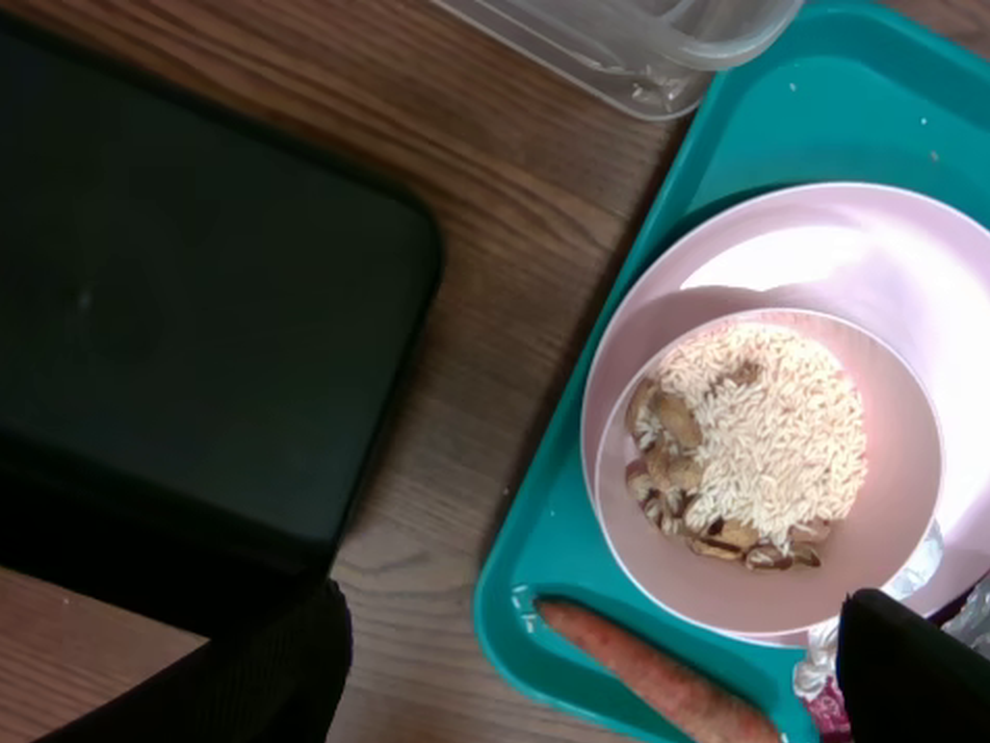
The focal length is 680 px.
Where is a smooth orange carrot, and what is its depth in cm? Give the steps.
Position in the image: (712, 716)
Edges: (643, 698), (668, 655)
Apparent span = sqrt((668 - 643)**2 + (698 - 655)**2) = 50 px
Physical span ~ 2.0 cm
Distance from the camera = focal length * physical span / apparent span = 680 * 2.0 / 50 = 27.2 cm
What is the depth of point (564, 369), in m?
0.275
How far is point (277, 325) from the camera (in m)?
0.264
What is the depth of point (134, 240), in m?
0.255
